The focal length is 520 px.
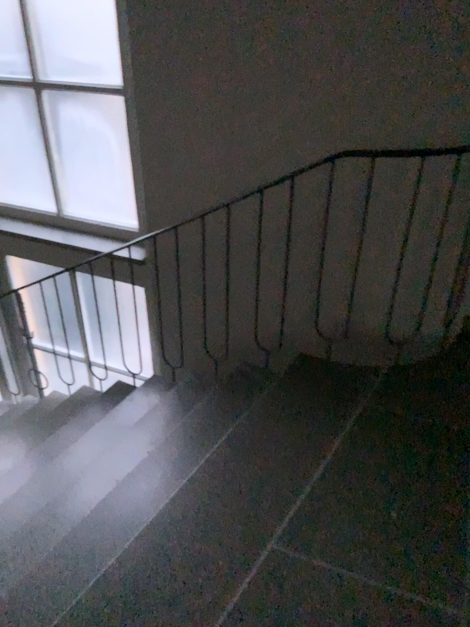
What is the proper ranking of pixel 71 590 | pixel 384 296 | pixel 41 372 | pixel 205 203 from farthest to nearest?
pixel 41 372, pixel 205 203, pixel 384 296, pixel 71 590

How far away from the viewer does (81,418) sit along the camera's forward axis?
2.94 metres

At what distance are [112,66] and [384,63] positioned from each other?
1.49 m

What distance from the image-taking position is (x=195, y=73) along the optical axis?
2439mm

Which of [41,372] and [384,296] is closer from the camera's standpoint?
[384,296]

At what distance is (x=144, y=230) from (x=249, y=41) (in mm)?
1255

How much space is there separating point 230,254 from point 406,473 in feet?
4.83

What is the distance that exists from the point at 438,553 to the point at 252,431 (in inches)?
28.3

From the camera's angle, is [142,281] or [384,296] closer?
[384,296]

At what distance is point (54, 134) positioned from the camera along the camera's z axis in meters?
3.23

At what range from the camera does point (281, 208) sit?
2.60 m

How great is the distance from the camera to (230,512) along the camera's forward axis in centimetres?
165

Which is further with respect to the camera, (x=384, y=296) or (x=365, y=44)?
(x=384, y=296)

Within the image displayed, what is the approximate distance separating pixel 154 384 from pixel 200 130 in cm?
140

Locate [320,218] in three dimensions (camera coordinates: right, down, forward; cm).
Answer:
(40, -41, 245)

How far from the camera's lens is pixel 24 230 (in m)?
3.49

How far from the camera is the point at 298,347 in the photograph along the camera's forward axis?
2.91m

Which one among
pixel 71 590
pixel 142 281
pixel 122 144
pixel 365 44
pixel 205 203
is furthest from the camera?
pixel 142 281

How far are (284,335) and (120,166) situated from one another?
1.41 m

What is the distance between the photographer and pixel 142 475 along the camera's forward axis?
2.00m

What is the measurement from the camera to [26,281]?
12.6 feet

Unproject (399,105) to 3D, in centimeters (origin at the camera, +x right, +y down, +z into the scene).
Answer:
(68, -83, 216)

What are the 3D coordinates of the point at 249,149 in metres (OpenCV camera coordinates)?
(0.08, -0.75, 2.51)
